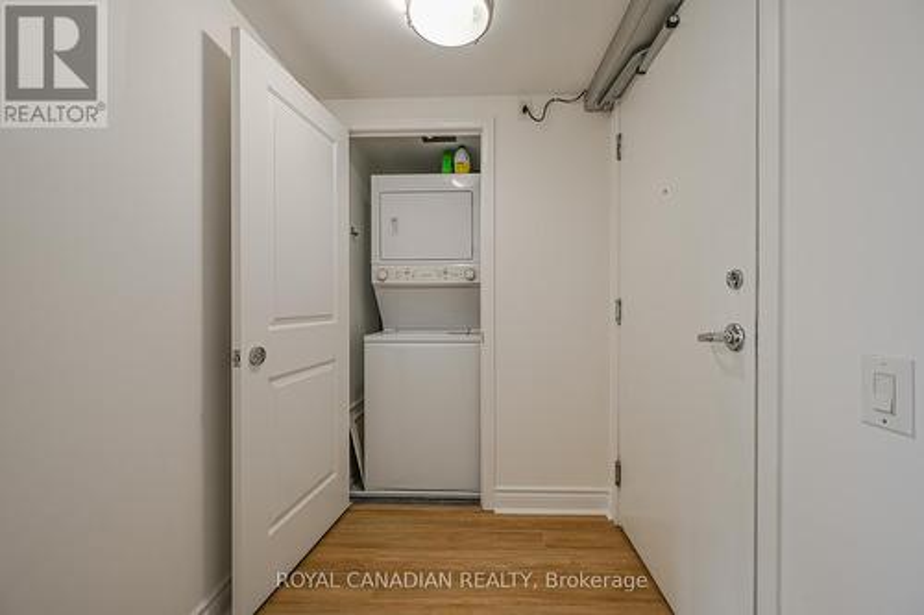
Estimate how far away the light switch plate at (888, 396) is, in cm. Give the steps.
Edges: (889, 357), (889, 431)
True span ~ 11.9 cm
Span in pixels = 431 - 357 = 74 px
Focal length ~ 400 px
Depth = focal length * true span / span in pixels = 400 * 11.9 / 74 = 64.3 cm
